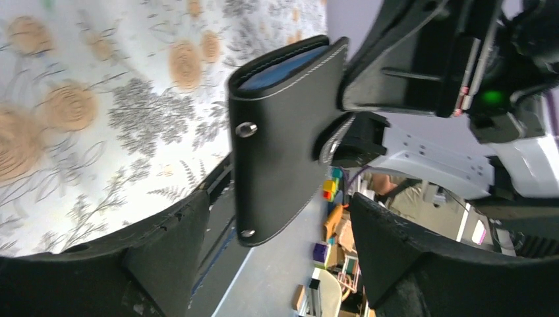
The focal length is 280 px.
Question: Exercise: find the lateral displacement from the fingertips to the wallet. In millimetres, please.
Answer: right by 6

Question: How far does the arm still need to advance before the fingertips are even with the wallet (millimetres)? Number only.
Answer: 13

